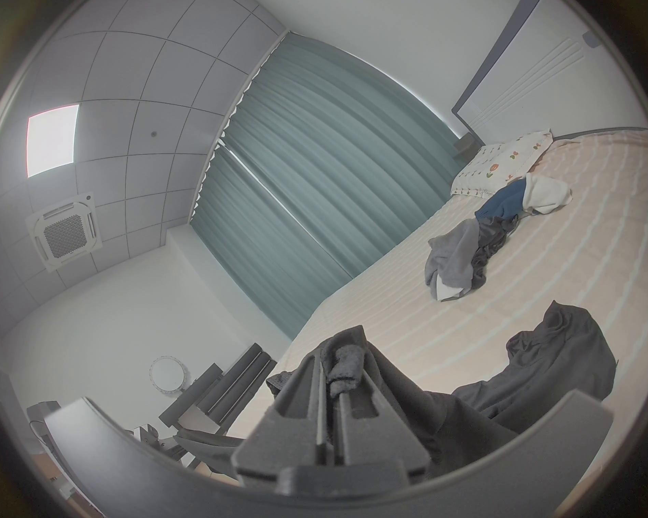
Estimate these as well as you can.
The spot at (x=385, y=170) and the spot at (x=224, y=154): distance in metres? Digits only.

2.05

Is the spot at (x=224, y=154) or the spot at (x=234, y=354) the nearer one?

spot at (x=224, y=154)

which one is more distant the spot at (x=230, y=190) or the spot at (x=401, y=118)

spot at (x=230, y=190)

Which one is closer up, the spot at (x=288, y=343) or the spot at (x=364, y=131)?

spot at (x=364, y=131)

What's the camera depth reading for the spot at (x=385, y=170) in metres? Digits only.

1.44

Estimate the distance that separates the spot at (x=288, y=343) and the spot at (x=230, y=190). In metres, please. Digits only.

2.47

